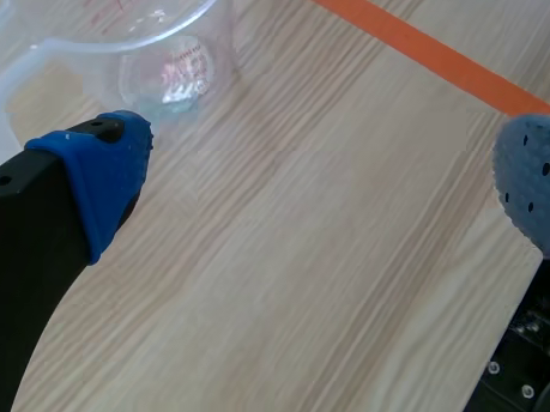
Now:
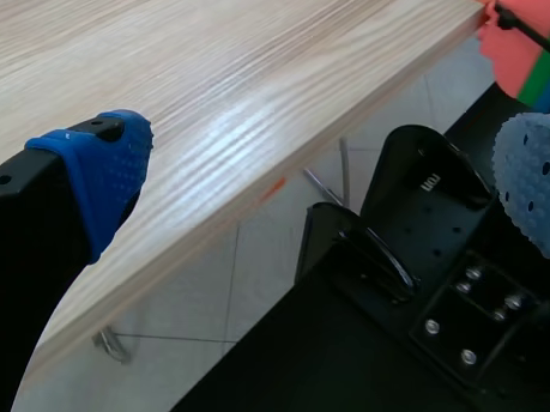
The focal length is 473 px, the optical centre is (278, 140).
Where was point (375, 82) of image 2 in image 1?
[512, 306]
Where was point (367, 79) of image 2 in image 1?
[503, 303]
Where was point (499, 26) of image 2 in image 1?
out of view
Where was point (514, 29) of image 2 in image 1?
out of view
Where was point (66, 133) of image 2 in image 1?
on the gripper
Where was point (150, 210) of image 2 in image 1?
out of view
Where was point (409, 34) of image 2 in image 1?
hidden
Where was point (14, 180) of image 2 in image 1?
on the gripper
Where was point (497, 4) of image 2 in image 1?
out of view
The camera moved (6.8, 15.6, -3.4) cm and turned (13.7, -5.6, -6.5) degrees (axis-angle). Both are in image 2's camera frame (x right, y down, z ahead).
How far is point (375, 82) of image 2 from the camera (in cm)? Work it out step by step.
Match in image 1: (512, 306)
Lens distortion: small
Without the rotation = (512, 306) rotated by (-13.7, 5.6, 6.5) degrees = (579, 498)
Shift in y = 498 - 82 = 416 px
Pixels from centre = 498 - 140 = 358 px
Depth = (focal length × move down - pixels from centre × move ahead) / shift = (473 × 15.6 - 358 × (-3.4)) / 416 = (7378.8 - (-1217.2)) / 416 = 8596 / 416 = 20.7 cm
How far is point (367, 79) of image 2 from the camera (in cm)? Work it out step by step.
Match in image 1: (503, 303)
Lens distortion: small
Without the rotation = (503, 303) rotated by (-13.7, 5.6, 6.5) degrees = (567, 492)
Shift in y = 492 - 79 = 413 px
Pixels from centre = 492 - 140 = 352 px
Depth = (focal length × move down - pixels from centre × move ahead) / shift = (473 × 15.6 - 352 × (-3.4)) / 413 = (7378.8 - (-1196.8)) / 413 = 8575.6 / 413 = 20.8 cm
